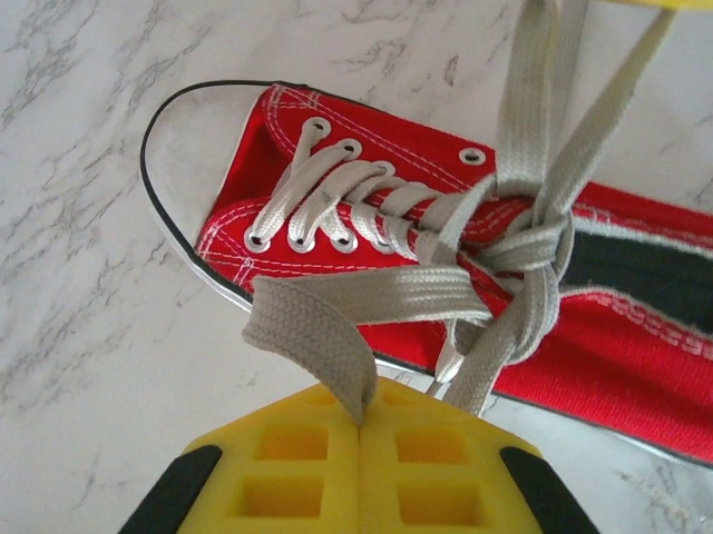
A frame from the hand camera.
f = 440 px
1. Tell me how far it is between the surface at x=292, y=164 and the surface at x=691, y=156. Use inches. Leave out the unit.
5.6
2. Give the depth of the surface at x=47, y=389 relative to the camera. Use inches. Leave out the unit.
8.1
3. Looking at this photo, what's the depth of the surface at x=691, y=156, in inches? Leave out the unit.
6.1
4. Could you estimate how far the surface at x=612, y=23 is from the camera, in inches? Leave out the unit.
6.8
